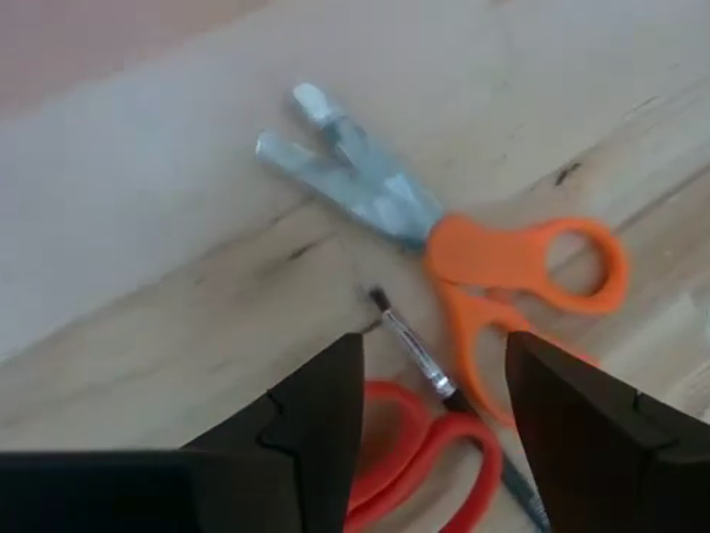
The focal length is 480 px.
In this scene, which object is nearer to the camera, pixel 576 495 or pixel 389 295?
pixel 576 495

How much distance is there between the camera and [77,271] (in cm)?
11.0

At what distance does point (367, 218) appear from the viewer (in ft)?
0.398

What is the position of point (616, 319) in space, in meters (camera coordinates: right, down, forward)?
(0.083, 0.017, 0.144)

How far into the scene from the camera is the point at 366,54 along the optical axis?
0.396 ft

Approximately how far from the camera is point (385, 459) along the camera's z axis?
0.121 m

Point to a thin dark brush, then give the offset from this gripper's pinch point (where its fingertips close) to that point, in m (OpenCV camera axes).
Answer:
(414, 348), offset (-0.004, 0.002, 0.020)

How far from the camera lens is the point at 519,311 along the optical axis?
13.4 centimetres

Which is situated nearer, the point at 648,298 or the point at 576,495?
the point at 576,495

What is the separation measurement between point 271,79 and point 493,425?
111mm

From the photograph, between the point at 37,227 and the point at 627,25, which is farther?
the point at 627,25

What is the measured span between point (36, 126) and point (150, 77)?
0.082 ft

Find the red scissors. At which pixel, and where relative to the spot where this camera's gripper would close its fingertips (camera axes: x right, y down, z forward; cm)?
(419, 455), offset (-0.4, 2.8, 1.3)

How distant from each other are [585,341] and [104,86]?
143 millimetres

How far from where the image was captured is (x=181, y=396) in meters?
0.116

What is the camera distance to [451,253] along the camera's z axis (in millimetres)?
126

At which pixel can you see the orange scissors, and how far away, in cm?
[511, 277], 13.1 cm

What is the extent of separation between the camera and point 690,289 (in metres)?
0.150

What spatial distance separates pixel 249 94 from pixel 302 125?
14mm

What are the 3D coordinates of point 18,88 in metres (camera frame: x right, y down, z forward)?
(-0.069, -0.037, 0.105)
